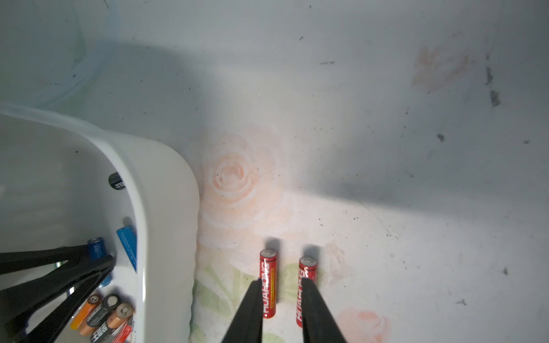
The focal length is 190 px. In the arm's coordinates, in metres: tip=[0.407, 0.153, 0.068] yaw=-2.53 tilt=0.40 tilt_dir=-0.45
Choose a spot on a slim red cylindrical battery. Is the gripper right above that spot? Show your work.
Slim red cylindrical battery: pixel (267, 255)
Spot straight below the gripper: (290, 236)
Offset right in the picture ≈ -0.016 m
Offset up in the picture ≈ -0.012 m
Picture right, in the arm's axes = (cos(yaw), sin(yaw)) = (cos(-2.53), sin(-2.53)) = (-0.819, -0.574)
Picture up, in the arm's axes = (-sin(yaw), cos(yaw)) = (0.574, -0.819)
Move = offset right × picture right + offset up × picture up = -0.016 × (-0.819, -0.574) + (-0.012) × (0.574, -0.819) = (0.006, 0.019) m
Target = tip + move = (0.407, 0.153) + (0.006, 0.019) = (0.413, 0.172) m
Distance to move = √(0.006² + 0.019²) = 0.01992 m
Lined up (within 0.02 m)? 0.01992 < 0.02, so yes
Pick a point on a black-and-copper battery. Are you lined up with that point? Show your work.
Black-and-copper battery: pixel (109, 304)
Spot straight below the gripper: (290, 236)
Offset right in the picture ≈ -0.173 m
Offset up in the picture ≈ -0.076 m
Picture right, in the arm's axes = (cos(yaw), sin(yaw)) = (cos(-2.53), sin(-2.53)) = (-0.819, -0.574)
Picture up, in the arm's axes = (-sin(yaw), cos(yaw)) = (0.574, -0.819)
Move = offset right × picture right + offset up × picture up = -0.173 × (-0.819, -0.574) + (-0.076) × (0.574, -0.819) = (0.098, 0.162) m
Target = tip + move = (0.407, 0.153) + (0.098, 0.162) = (0.505, 0.315) m
Distance to move = √(0.098² + 0.162²) = 0.189 m
Lined up (within 0.02 m)? 0.189 ≥ 0.02, so no
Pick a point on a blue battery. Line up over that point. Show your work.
Blue battery: pixel (96, 243)
Spot straight below the gripper: (290, 236)
Offset right in the picture ≈ -0.181 m
Offset up in the picture ≈ -0.020 m
Picture right, in the arm's axes = (cos(yaw), sin(yaw)) = (cos(-2.53), sin(-2.53)) = (-0.819, -0.574)
Picture up, in the arm's axes = (-sin(yaw), cos(yaw)) = (0.574, -0.819)
Move = offset right × picture right + offset up × picture up = -0.181 × (-0.819, -0.574) + (-0.020) × (0.574, -0.819) = (0.137, 0.120) m
Target = tip + move = (0.407, 0.153) + (0.137, 0.120) = (0.544, 0.273) m
Distance to move = √(0.137² + 0.120²) = 0.182 m
Lined up to begin with (within 0.02 m)? 0.182 ≥ 0.02, so no
